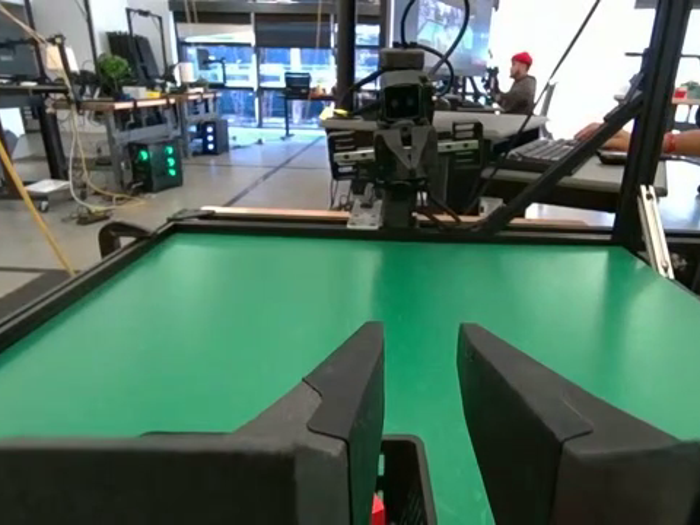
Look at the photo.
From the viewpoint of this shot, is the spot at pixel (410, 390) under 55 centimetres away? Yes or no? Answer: yes
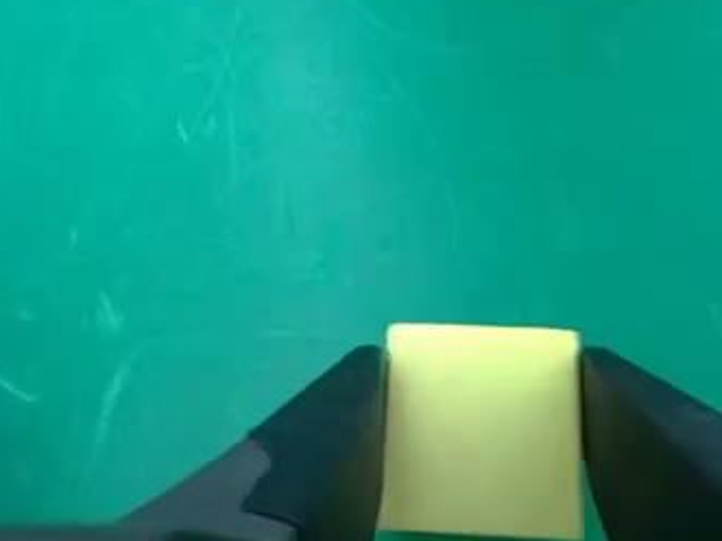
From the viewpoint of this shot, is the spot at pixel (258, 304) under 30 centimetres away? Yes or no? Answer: yes
